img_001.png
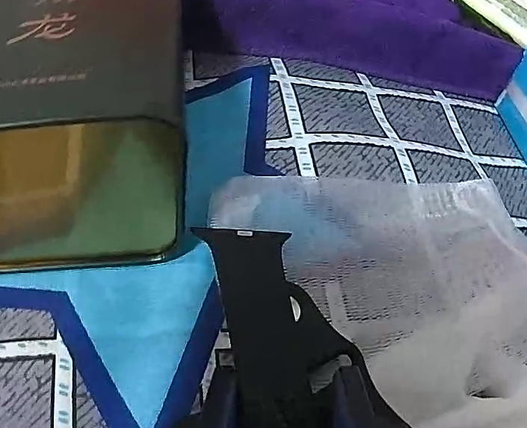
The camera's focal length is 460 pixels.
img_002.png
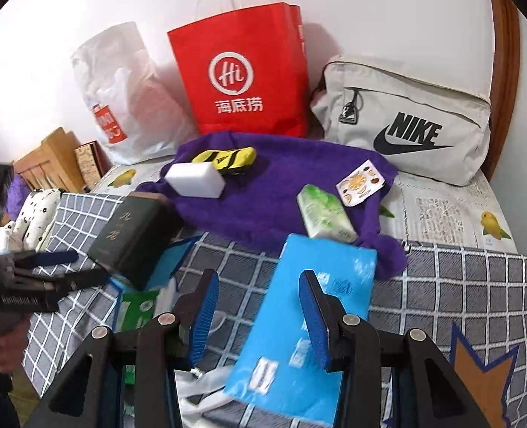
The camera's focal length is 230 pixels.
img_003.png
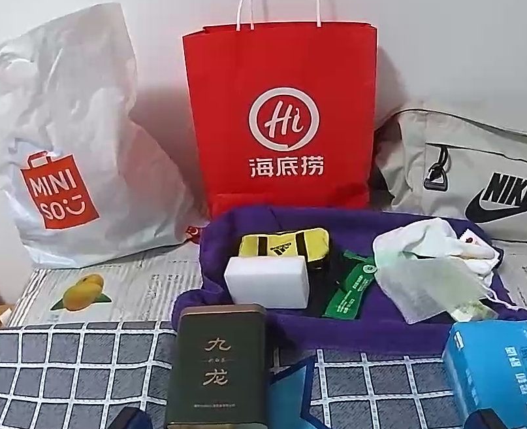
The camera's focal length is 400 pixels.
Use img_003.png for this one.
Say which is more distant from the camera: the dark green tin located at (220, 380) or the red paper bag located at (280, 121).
The red paper bag
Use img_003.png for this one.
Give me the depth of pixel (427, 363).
34.8 centimetres
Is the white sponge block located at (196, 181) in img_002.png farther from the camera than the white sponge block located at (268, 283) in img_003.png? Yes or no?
No
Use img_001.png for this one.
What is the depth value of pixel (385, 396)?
12.1 centimetres
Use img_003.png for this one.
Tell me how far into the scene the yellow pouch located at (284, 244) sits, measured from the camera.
48.8 centimetres
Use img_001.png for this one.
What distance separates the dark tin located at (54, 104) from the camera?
9.4 centimetres
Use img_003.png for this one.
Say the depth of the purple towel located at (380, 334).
35.3 centimetres
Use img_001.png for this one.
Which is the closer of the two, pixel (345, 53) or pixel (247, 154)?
Pixel (247, 154)
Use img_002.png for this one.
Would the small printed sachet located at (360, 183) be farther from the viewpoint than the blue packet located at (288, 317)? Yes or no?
Yes
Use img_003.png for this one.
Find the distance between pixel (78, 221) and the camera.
45.6 centimetres
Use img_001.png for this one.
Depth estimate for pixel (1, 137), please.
9.1 centimetres
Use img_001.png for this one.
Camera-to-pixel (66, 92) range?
9.7 centimetres
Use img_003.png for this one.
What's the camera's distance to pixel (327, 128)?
49.4 centimetres
